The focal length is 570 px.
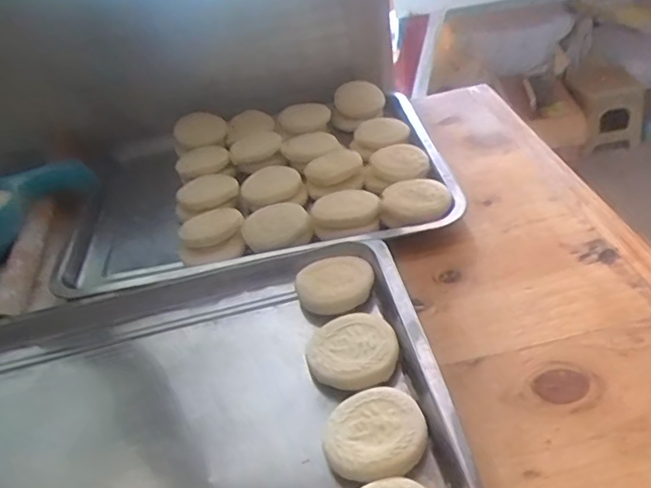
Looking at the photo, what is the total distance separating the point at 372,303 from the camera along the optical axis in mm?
502

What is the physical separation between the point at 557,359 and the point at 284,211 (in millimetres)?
299

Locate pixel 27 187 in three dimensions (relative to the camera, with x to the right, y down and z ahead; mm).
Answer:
(-358, -67, 686)

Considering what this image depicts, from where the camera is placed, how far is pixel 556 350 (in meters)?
0.465

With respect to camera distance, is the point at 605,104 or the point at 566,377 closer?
the point at 566,377

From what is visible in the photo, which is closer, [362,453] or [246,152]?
[362,453]

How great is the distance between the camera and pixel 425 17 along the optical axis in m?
1.741

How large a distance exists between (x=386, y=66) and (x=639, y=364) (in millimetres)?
738

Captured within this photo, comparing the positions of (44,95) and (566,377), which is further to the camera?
(44,95)

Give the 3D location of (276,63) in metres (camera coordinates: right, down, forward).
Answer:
(-0.080, -0.291, 0.924)

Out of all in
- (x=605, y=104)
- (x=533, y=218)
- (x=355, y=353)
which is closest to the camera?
(x=355, y=353)

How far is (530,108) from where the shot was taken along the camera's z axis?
2312mm

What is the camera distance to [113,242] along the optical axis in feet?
2.141

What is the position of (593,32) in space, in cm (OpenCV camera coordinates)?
(114.6, -90.4, 244.7)

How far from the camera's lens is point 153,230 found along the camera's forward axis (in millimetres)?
669

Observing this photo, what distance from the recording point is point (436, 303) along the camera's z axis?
0.517 metres

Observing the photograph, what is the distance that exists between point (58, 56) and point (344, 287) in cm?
60.5

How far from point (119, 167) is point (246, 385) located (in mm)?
459

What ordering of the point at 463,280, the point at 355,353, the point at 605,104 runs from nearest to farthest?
the point at 355,353 → the point at 463,280 → the point at 605,104

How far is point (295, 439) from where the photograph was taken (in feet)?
1.482

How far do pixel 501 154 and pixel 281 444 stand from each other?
44.3 cm

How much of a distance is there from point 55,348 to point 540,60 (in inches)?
92.21

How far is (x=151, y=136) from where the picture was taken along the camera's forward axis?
0.800 m
